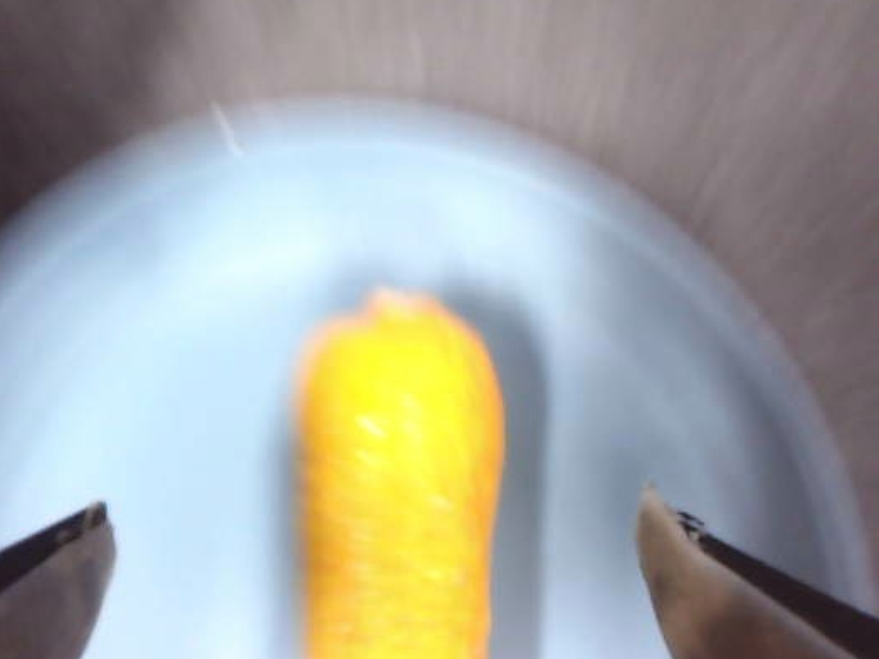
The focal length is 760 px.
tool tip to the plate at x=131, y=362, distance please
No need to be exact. 8 centimeters.
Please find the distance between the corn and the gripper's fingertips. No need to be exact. Around 1 centimeter, I'd say.
